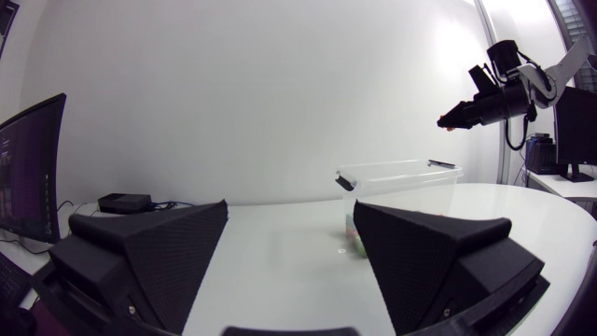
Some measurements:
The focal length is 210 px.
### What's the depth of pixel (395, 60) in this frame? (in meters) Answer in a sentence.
I'd say 0.788 m.

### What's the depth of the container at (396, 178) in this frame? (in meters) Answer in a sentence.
I'd say 0.351 m.

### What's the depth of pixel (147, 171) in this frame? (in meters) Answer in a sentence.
I'd say 0.759 m.

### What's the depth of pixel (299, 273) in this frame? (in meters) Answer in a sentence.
I'd say 0.360 m.

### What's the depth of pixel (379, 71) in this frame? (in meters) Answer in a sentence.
I'd say 0.789 m.

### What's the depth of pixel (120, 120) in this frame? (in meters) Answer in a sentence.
I'd say 0.726 m.

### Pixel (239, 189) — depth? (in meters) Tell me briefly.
Looks like 0.794 m.

